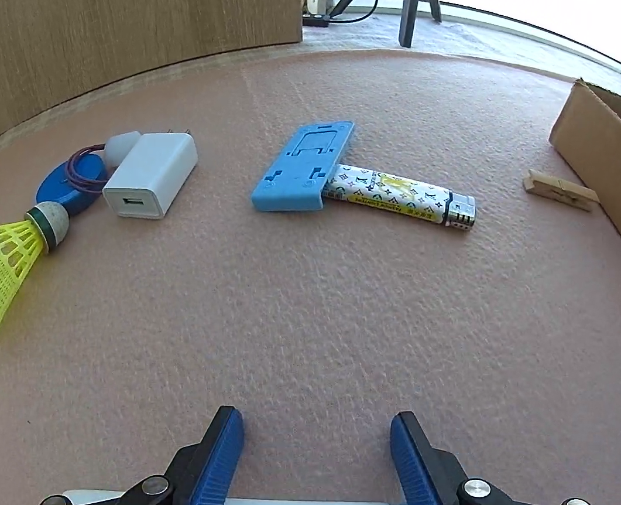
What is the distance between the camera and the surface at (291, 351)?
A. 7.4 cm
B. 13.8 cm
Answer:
B. 13.8 cm
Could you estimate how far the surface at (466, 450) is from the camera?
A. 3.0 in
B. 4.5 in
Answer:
B. 4.5 in
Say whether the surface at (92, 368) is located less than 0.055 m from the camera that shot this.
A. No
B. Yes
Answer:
A. No
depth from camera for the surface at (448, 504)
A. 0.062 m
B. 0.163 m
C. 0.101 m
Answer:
A. 0.062 m
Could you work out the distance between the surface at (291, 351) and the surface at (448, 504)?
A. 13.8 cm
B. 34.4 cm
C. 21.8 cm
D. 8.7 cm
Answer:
D. 8.7 cm
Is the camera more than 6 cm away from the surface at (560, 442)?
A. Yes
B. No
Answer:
A. Yes
